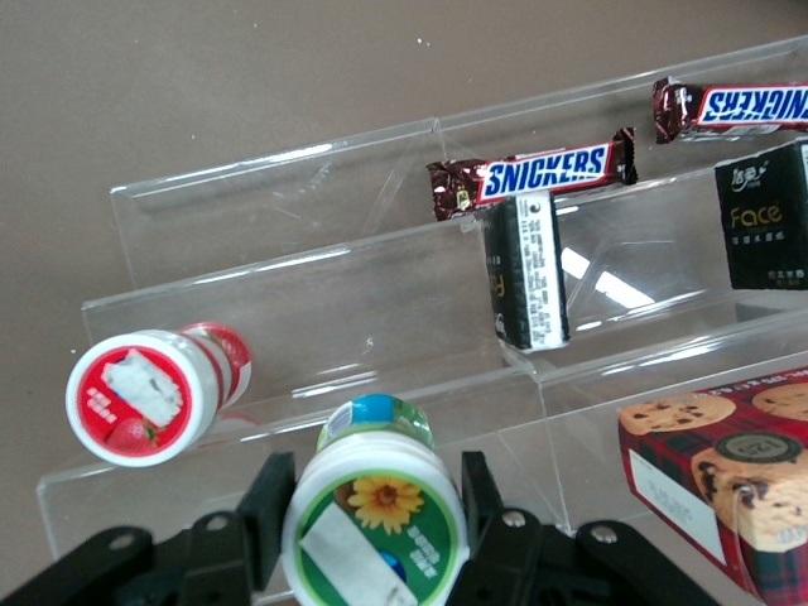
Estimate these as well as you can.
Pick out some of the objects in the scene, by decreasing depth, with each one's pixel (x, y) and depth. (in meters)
clear acrylic display rack: [331, 261], 0.365 m
Snickers bar: [460, 187], 0.329 m
Snickers bar: [686, 111], 0.326 m
red cookie box: [726, 466], 0.156 m

